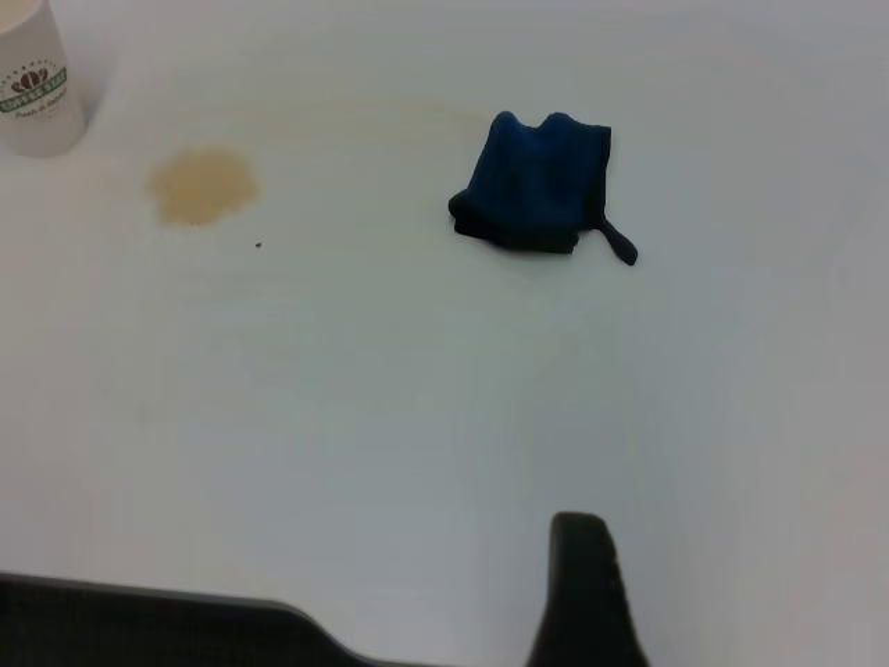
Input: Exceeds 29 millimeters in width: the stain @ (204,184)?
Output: yes
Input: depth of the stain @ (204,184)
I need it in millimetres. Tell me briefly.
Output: Maybe 627 millimeters.
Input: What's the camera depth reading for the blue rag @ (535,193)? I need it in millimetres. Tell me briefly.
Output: Approximately 603 millimeters.
